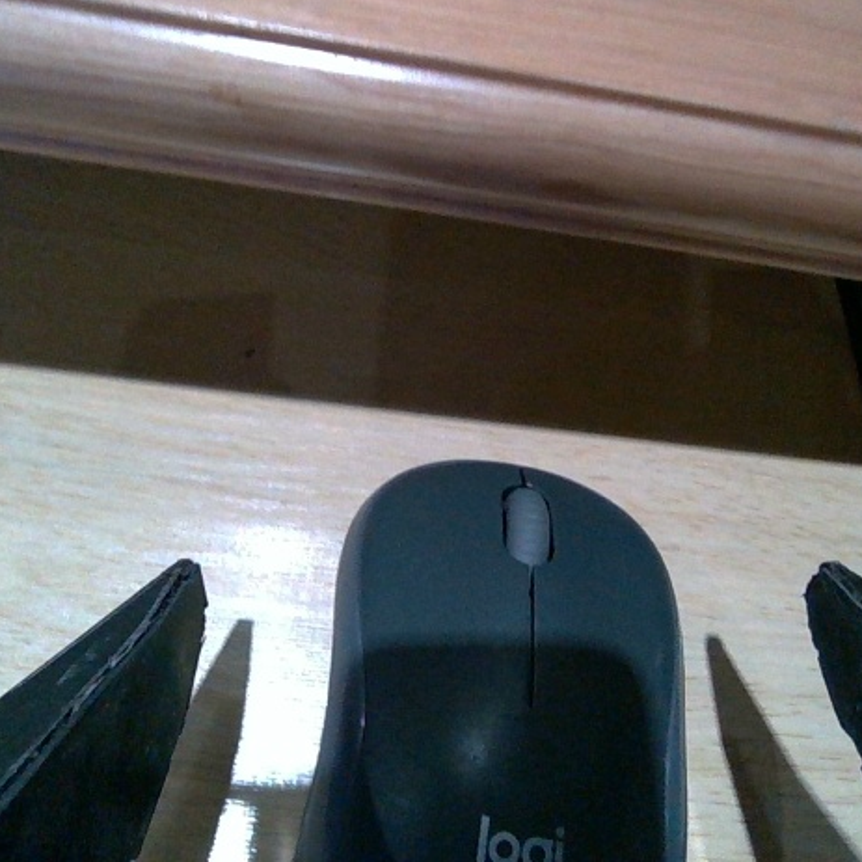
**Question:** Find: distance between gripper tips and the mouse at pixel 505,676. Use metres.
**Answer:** 0.013 m.

